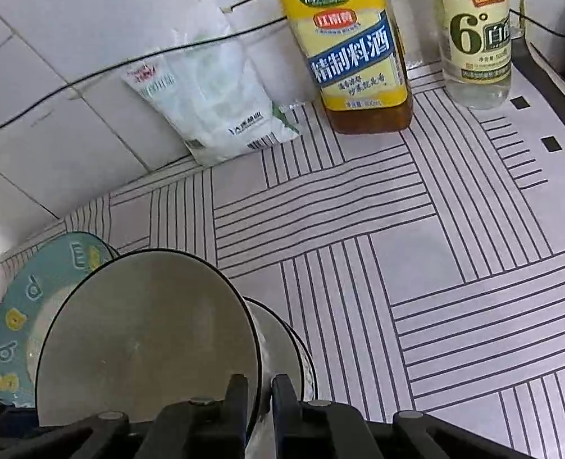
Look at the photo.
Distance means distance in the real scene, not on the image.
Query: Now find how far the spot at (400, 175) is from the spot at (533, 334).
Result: Around 168 mm
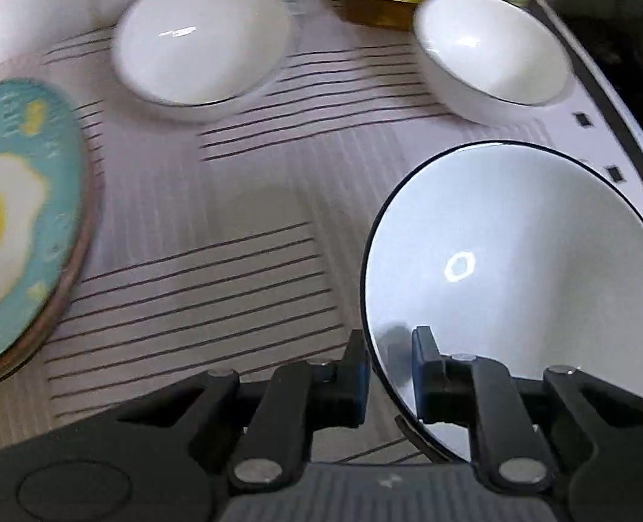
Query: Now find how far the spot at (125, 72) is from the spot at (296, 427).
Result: Around 252 mm
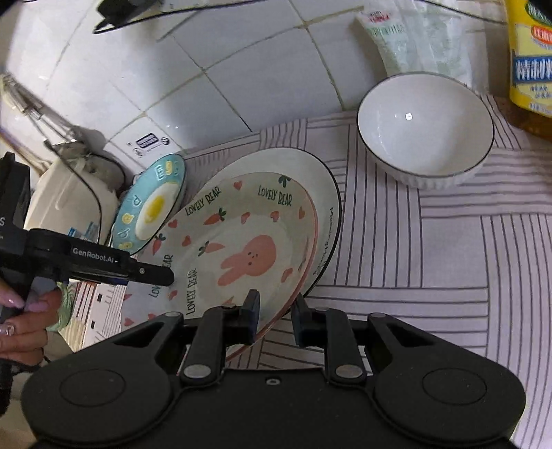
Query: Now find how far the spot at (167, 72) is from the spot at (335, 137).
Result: Around 258 mm
